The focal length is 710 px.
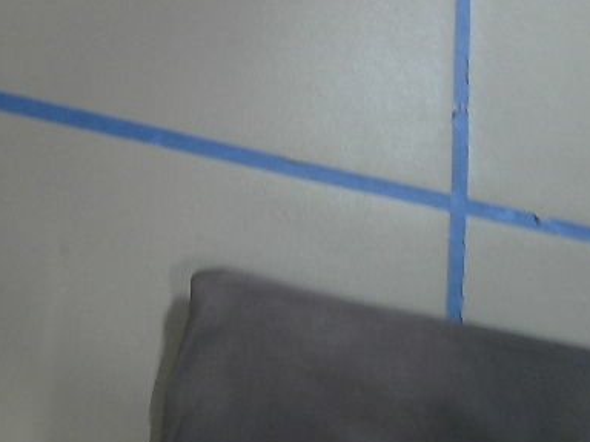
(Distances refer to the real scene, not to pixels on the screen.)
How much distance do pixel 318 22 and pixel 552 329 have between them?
215 mm

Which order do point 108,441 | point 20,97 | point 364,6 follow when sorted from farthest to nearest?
point 364,6 > point 20,97 > point 108,441

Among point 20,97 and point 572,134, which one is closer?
point 20,97

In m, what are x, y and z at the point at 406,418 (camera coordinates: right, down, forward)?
(0.055, 0.098, 0.349)

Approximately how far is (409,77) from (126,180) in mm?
174

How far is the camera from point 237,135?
37.6 centimetres

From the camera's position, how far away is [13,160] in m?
0.340

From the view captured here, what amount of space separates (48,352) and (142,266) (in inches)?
2.27

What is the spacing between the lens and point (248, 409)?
0.330 m

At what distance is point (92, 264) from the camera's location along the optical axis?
0.333 m

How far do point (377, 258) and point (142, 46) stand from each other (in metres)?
0.165

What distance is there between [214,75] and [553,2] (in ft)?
0.765

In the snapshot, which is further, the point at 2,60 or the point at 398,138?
the point at 398,138

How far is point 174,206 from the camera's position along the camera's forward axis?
1.159ft

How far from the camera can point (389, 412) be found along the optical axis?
1.141ft

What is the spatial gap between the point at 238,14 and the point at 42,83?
11.3 cm

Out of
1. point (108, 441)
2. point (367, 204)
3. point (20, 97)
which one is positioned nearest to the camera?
point (108, 441)

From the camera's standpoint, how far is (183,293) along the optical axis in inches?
13.40

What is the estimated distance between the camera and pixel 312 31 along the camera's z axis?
411 mm

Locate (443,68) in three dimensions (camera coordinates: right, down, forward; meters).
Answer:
(0.087, -0.089, 0.427)

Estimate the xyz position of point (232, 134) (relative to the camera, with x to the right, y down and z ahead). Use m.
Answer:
(-0.032, -0.045, 0.375)

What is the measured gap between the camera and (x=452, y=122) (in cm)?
41.6

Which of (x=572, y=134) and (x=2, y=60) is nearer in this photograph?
(x=2, y=60)
